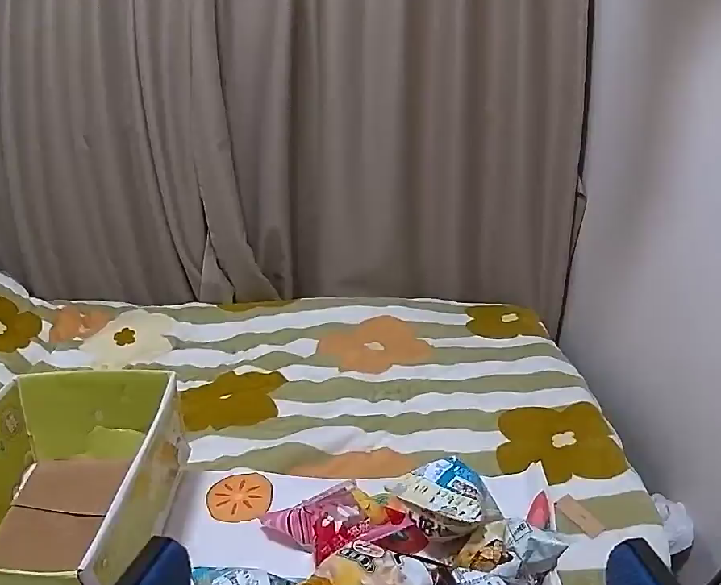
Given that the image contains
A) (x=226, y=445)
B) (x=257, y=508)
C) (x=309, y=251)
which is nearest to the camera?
(x=257, y=508)

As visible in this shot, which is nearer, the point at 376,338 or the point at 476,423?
the point at 476,423

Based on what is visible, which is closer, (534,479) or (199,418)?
(534,479)

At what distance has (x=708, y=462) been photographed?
73.7cm

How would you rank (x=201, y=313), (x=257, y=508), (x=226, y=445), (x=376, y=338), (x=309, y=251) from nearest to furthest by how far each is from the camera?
(x=257, y=508) → (x=226, y=445) → (x=376, y=338) → (x=201, y=313) → (x=309, y=251)

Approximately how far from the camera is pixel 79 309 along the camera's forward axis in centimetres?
146.2

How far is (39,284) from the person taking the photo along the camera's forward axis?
5.057 ft

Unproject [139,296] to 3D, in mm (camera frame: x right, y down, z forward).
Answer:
(-789, -15, 1653)

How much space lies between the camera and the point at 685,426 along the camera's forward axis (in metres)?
0.83

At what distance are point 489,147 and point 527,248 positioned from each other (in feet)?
1.14

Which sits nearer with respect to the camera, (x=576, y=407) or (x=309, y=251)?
(x=576, y=407)

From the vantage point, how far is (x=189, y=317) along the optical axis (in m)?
1.40

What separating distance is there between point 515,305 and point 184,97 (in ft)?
4.10

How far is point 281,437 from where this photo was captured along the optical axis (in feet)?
2.96

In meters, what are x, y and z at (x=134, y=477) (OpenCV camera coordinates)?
(-0.208, 0.157, 0.392)

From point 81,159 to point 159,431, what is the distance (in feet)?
4.49

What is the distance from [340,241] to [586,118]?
2.842 feet

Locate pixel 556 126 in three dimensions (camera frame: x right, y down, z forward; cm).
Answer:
(57.7, -53.4, 137.9)

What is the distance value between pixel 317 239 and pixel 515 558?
4.240ft

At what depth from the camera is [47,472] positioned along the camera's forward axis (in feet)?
1.75

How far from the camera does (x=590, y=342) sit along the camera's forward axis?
4.364 ft

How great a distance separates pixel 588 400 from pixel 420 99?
988mm

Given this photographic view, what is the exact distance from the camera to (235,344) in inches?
50.65
